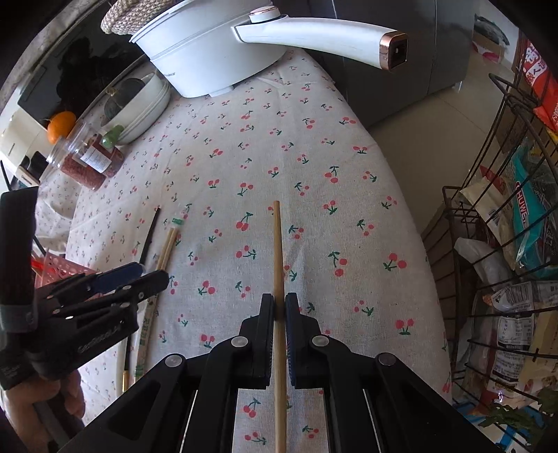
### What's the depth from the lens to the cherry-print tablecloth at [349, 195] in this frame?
Approximately 16.2 cm

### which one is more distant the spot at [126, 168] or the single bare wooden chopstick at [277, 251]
The spot at [126, 168]

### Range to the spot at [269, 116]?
Approximately 22.2 cm

